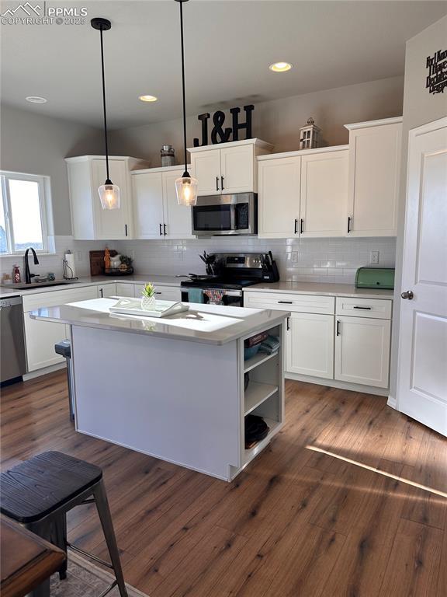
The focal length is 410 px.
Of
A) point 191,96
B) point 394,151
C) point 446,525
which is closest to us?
point 446,525

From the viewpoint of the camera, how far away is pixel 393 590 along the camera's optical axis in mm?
1625

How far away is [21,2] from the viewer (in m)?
2.41

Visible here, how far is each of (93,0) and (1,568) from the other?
2.82 metres

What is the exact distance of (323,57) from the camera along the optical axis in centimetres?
323

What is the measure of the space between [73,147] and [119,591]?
4800mm

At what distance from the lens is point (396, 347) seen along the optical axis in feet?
10.8

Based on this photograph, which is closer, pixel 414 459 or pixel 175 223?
pixel 414 459

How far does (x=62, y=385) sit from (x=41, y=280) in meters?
1.32

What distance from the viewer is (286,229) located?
4031 millimetres

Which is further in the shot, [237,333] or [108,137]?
[108,137]

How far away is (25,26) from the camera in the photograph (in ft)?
8.63

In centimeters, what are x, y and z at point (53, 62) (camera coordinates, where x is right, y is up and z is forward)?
(-134, 185, 321)

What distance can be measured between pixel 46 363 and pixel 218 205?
245 centimetres

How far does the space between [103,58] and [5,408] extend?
2942 millimetres

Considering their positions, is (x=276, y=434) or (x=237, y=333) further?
(x=276, y=434)

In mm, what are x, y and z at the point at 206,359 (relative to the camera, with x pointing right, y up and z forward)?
(-99, -347, 2320)

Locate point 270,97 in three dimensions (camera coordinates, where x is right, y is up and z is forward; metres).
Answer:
(0.48, 2.06, 4.18)

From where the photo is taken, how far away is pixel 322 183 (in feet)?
12.4

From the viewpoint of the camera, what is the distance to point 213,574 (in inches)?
67.8

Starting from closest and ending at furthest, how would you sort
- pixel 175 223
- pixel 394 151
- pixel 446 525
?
1. pixel 446 525
2. pixel 394 151
3. pixel 175 223

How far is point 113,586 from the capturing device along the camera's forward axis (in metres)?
1.51

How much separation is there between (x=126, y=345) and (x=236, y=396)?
812 millimetres
